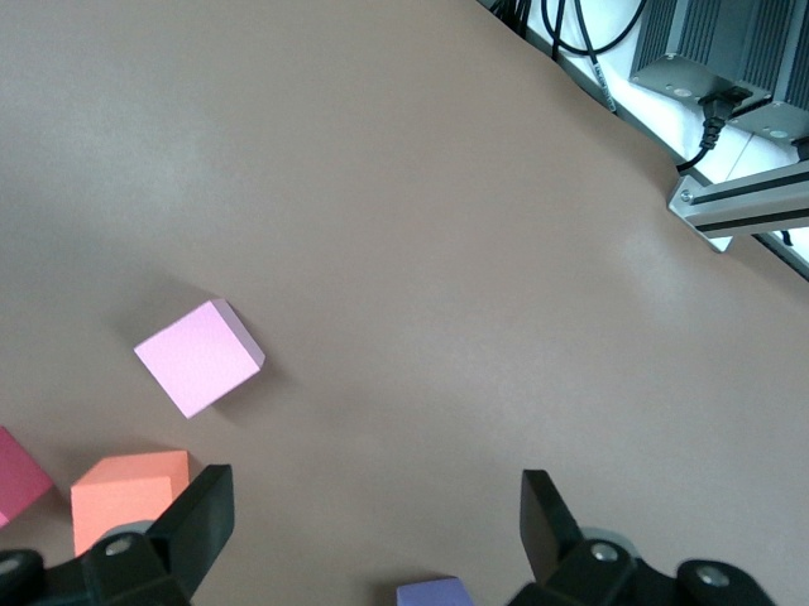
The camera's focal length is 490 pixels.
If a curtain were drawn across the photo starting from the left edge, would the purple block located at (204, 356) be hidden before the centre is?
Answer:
yes
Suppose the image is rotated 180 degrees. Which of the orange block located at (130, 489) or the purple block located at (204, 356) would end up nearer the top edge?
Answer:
the orange block
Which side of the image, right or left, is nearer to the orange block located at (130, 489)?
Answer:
left
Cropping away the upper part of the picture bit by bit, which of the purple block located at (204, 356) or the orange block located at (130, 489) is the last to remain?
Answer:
the orange block
